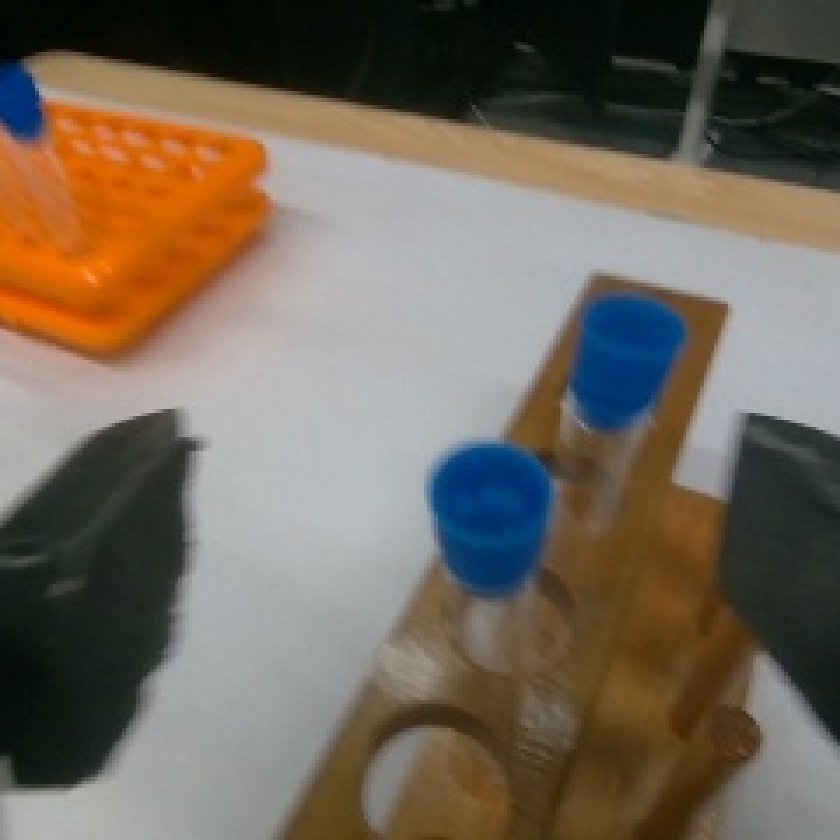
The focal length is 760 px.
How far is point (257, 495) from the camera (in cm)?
26.4
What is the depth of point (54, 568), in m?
0.062
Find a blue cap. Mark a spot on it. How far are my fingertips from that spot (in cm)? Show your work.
Where the fingertips would meet: at (436, 463), depth ≈ 11.2 cm
Blue cap: at (488, 481), depth ≈ 10.2 cm
Ahead = object depth - fingertip depth = 10.2 - 11.2 = -1.0 cm
Right of the fingertips ≈ 0.6 cm
Down from the fingertips ≈ 0.2 cm
Straight-line distance = √(ahead² + right² + down²) = √((-1.0)² + 0.6² + 0.2²) = 1.2 cm
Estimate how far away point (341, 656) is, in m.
0.219
